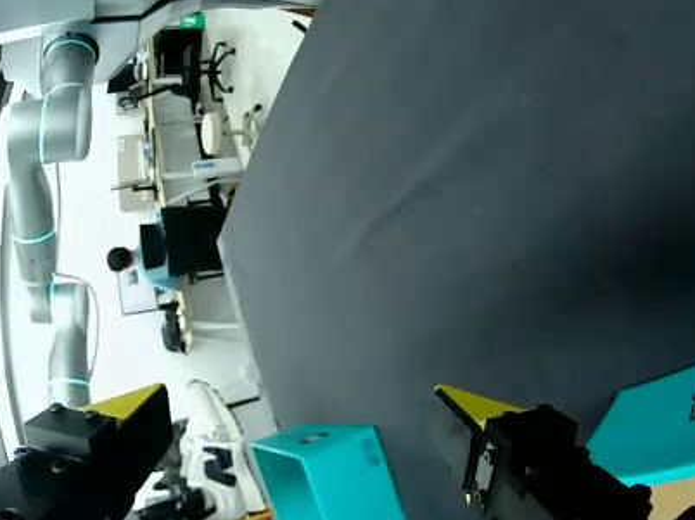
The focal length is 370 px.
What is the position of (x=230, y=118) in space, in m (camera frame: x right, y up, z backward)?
(-1.110, 1.388, -3.240)

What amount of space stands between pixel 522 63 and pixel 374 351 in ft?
1.448

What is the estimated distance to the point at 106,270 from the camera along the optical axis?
288.5cm

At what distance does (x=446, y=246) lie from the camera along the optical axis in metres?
0.405

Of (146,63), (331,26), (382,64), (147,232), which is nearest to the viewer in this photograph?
(382,64)

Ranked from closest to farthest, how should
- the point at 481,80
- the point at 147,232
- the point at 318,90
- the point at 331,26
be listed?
the point at 481,80, the point at 331,26, the point at 318,90, the point at 147,232

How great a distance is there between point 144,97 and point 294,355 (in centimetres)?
345.4

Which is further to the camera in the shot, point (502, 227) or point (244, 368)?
point (244, 368)

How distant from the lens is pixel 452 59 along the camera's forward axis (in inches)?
13.44

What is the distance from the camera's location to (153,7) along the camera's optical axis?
1.893 ft

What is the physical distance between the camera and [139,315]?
290.8 centimetres

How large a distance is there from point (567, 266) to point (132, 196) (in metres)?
3.854

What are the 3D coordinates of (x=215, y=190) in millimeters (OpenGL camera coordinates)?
(-1323, 701, -3468)

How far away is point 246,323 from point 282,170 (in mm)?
577

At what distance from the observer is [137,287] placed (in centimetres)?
296.2

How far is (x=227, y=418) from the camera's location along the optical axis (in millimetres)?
579

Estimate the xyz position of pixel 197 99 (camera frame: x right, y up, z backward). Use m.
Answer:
(-1.797, 1.996, -3.919)

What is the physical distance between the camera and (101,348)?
8.574 ft

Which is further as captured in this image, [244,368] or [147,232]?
[244,368]

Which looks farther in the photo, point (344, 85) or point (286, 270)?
point (286, 270)

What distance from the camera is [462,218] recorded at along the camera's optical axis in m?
0.379

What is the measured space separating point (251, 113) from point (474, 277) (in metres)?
2.807

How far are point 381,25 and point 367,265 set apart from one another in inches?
13.46
